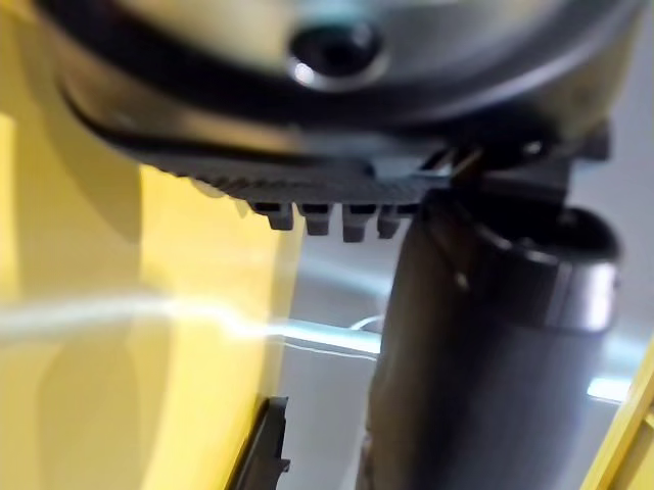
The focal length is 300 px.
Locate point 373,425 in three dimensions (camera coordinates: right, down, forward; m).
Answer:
(0.008, 0.041, 0.076)

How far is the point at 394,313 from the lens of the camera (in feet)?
0.215

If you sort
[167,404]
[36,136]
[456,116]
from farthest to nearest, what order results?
[167,404] → [36,136] → [456,116]

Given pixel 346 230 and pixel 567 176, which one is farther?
pixel 346 230

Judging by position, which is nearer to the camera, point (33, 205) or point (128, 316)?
point (33, 205)

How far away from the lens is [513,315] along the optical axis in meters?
0.046

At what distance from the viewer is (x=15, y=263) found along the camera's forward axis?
70 millimetres

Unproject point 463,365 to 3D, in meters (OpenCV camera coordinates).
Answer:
(0.020, 0.018, 0.051)

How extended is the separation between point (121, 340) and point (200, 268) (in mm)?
50

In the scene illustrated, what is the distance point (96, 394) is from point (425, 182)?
0.131 m

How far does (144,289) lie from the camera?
0.114m

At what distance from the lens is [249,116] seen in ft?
0.159

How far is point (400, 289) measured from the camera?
6.4 centimetres

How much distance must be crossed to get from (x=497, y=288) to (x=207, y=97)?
5.3cm

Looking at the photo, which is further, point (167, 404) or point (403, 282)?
point (167, 404)

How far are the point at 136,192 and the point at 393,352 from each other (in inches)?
3.95

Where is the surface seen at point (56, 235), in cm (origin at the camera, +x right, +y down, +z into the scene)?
(-7.5, -0.7, 8.0)

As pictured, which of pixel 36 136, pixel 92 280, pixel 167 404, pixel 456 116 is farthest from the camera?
pixel 167 404

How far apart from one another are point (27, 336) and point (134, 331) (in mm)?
39

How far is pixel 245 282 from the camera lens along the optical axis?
0.237 metres

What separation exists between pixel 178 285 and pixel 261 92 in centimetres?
11.1

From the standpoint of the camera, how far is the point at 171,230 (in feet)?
0.405

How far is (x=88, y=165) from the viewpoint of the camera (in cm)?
8.4
